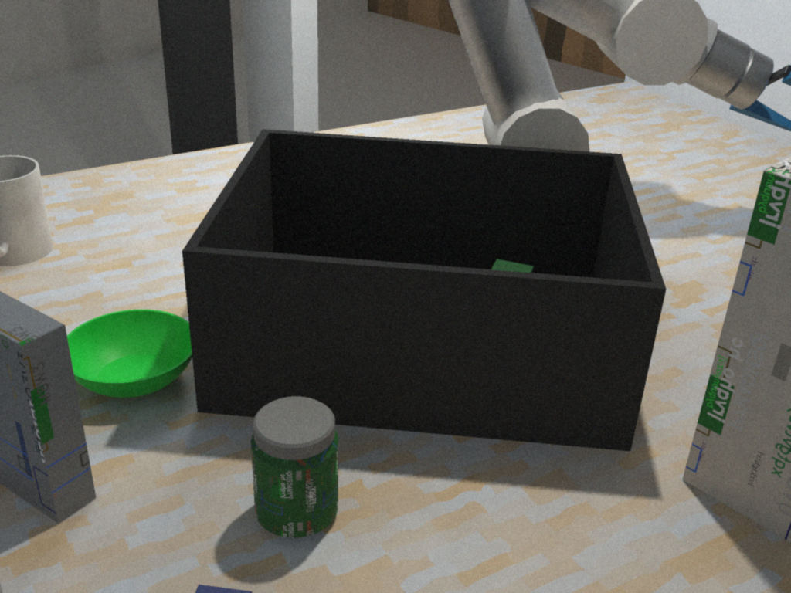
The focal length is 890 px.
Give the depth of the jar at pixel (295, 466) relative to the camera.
about 0.658 m
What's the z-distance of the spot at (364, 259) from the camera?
about 1.064 m
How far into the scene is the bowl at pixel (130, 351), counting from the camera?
about 0.901 m
